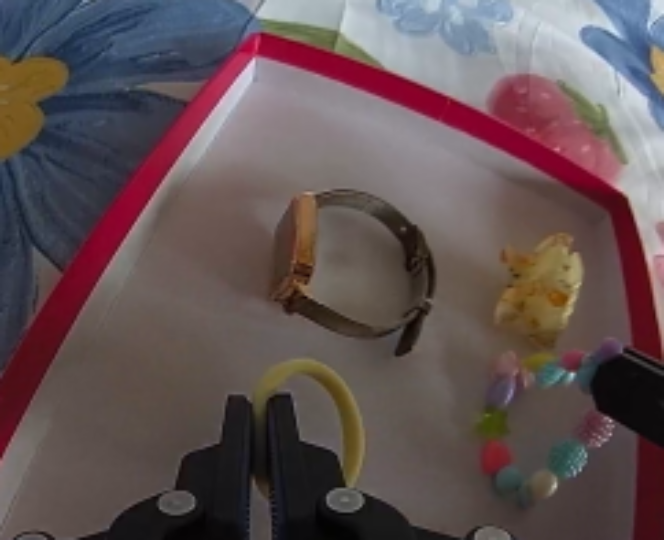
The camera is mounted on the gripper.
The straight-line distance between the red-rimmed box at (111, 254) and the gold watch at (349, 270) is 8.4 cm.
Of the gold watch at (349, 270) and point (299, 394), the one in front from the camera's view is point (299, 394).
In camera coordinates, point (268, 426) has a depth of 10.8 cm.
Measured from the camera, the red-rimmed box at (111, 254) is 13.4 cm away.
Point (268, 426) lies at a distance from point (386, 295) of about 7.8 cm.
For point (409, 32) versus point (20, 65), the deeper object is point (409, 32).
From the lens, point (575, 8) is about 37.8 cm away.
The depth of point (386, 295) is 17.2 cm.
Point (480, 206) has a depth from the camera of 21.4 cm.
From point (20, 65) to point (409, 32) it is 24.3 cm.
